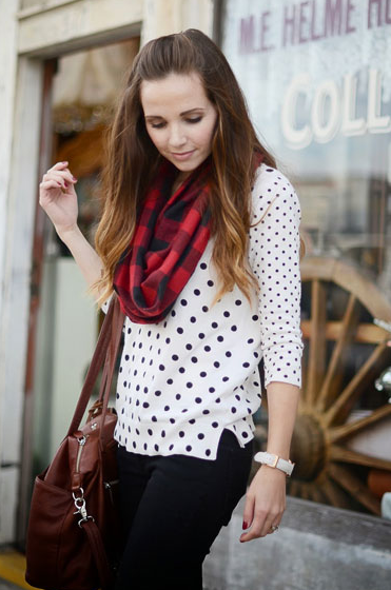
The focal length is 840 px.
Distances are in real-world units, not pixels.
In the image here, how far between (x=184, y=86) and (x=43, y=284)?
118 inches

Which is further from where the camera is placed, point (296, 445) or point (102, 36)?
point (102, 36)

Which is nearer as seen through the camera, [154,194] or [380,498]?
[154,194]

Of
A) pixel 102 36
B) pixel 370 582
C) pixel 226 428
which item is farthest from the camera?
pixel 102 36

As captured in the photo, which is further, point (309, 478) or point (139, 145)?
point (309, 478)

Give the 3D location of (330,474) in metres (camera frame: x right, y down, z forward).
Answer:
(0.51, 0.69, 3.21)

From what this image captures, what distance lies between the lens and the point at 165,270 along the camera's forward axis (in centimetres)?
179

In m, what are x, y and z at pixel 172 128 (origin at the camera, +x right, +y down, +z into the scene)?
(-0.05, -0.36, 1.83)

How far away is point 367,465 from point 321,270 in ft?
2.49

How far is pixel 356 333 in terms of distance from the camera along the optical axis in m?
3.15

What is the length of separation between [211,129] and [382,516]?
5.87 feet

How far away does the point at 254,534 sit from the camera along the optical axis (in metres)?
1.74

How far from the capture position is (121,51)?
4.45 metres

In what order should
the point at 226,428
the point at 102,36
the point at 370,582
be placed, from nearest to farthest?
the point at 226,428 < the point at 370,582 < the point at 102,36

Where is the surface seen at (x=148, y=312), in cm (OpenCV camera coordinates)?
(-10, 4, 180)

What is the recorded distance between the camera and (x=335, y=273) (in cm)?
323

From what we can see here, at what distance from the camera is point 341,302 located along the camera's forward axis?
10.5 ft

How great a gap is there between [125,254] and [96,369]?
1.02ft

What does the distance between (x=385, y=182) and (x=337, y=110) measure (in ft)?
1.17

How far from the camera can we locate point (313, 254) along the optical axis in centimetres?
330

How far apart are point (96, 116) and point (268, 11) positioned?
1547mm

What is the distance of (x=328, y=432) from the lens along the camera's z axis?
322 cm

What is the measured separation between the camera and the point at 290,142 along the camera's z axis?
337 centimetres
